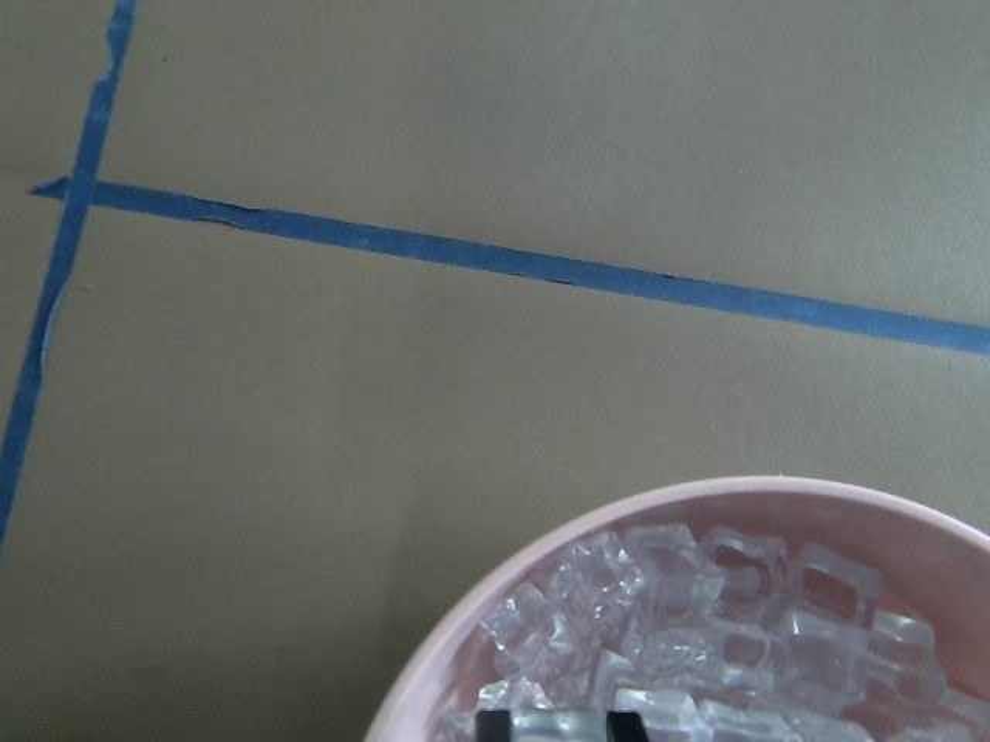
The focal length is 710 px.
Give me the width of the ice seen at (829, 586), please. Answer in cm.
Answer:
Approximately 1.8 centimetres
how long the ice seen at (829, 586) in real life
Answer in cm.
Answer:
Approximately 2.5 centimetres
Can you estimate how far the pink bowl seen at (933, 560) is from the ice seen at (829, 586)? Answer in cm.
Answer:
Approximately 3.4 centimetres
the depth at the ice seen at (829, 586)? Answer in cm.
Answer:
Approximately 21.1 centimetres
